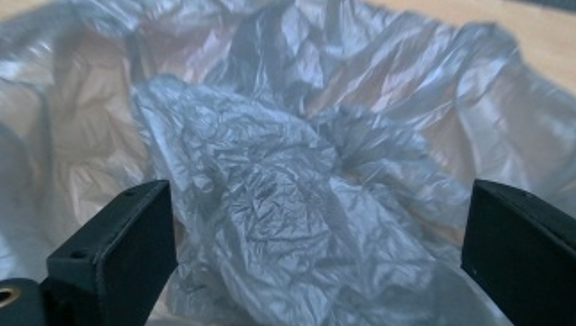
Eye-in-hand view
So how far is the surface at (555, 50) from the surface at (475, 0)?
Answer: About 70mm, straight-line.
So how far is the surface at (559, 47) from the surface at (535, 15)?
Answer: About 34mm, straight-line.
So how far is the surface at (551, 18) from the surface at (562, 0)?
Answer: About 1237mm, straight-line.
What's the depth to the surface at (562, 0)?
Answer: 1243mm, roughly.
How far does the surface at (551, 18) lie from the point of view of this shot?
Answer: Looks like 290mm.
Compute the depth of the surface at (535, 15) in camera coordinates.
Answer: The depth is 293mm.
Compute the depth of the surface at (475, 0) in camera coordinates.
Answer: It's about 303mm away.
